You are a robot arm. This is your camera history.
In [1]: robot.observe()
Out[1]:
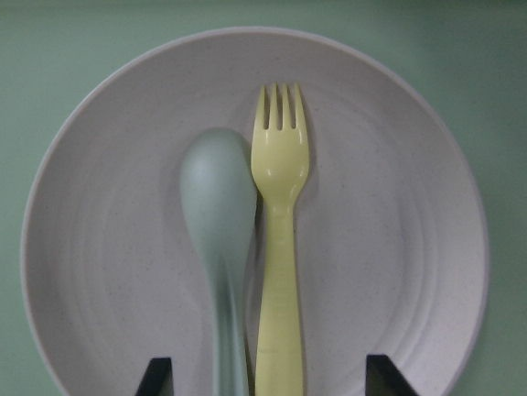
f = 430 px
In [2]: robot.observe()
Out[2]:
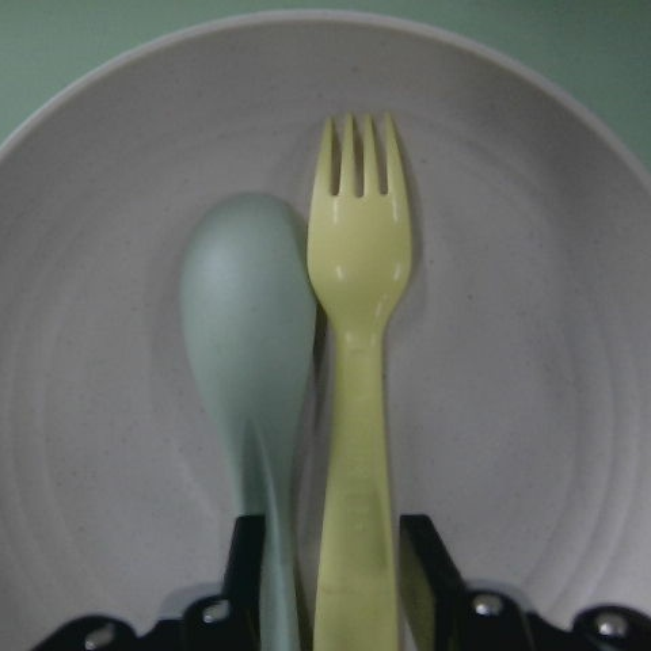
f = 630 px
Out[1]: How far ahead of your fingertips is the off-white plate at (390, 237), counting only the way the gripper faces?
0.048 m
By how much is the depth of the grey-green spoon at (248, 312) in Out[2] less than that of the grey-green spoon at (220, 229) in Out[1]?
0.037 m
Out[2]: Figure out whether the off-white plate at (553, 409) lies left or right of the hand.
right
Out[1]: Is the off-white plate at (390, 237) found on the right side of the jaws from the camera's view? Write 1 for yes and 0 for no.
1
